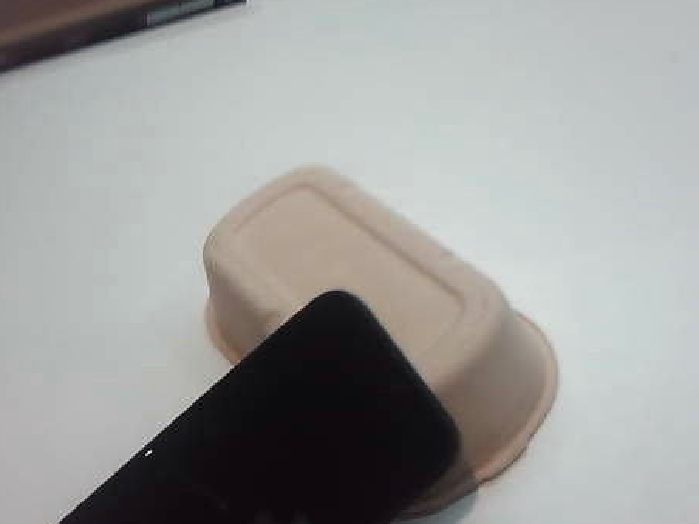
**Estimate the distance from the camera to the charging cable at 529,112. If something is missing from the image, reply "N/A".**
N/A

